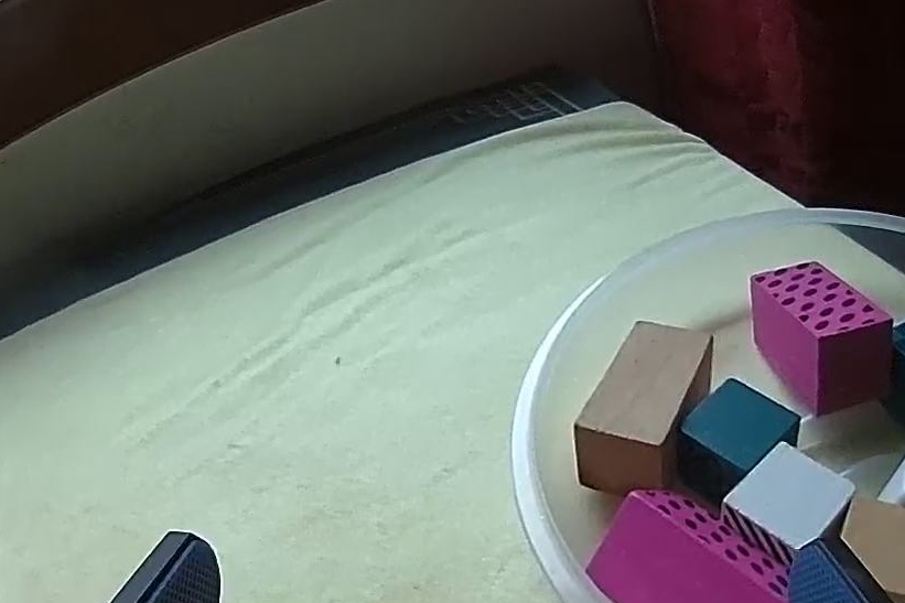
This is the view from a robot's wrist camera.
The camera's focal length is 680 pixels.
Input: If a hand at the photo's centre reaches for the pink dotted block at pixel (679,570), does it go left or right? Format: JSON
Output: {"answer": "right"}
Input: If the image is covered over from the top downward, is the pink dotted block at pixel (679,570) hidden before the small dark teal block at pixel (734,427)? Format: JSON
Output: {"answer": "no"}
